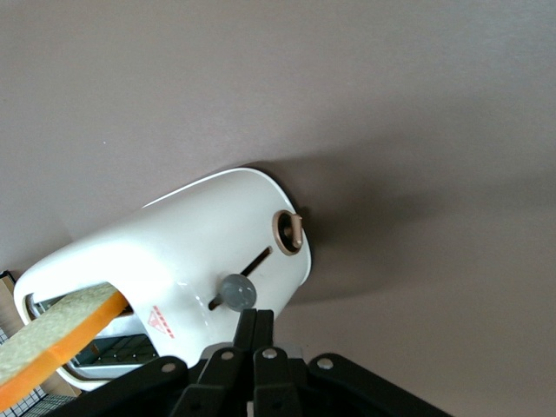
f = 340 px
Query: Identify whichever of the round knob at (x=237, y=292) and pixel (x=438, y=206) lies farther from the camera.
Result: pixel (x=438, y=206)
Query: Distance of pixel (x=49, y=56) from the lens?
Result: approx. 38.8 cm
